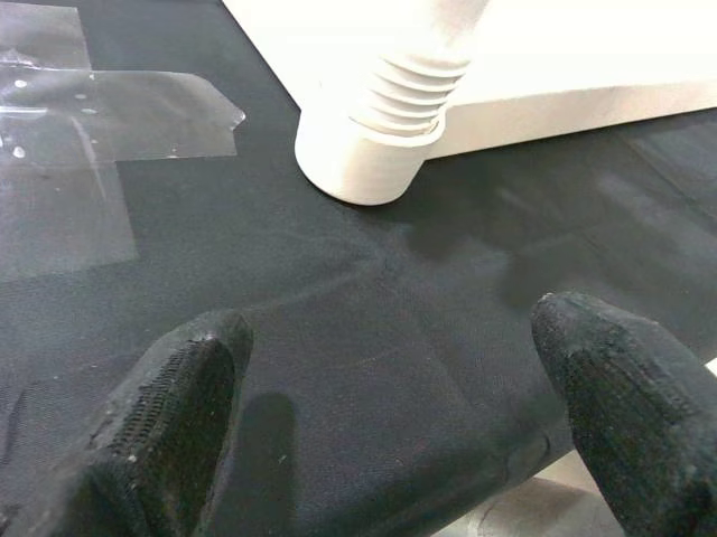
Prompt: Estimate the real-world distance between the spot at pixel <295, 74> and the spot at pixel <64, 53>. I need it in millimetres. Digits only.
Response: 98

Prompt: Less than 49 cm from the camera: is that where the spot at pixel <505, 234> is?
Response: Yes

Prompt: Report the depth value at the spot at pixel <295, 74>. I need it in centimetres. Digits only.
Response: 21.8

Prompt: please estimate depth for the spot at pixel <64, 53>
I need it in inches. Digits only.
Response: 7.6

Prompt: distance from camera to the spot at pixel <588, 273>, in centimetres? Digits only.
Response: 23.1

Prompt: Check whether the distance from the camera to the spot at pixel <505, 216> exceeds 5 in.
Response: Yes

